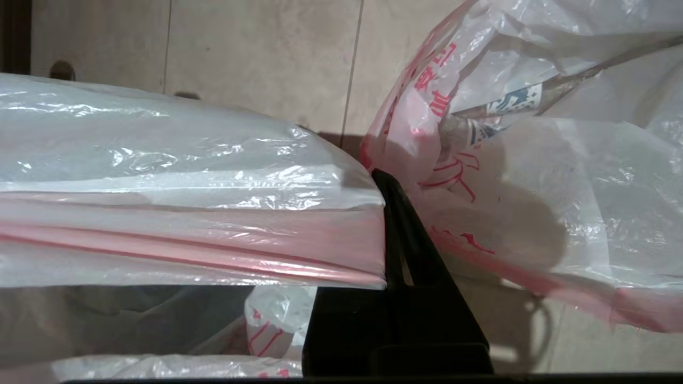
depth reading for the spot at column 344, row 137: 0.437 m
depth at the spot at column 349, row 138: 0.436 m
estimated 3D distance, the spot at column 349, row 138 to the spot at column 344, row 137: 0.006 m
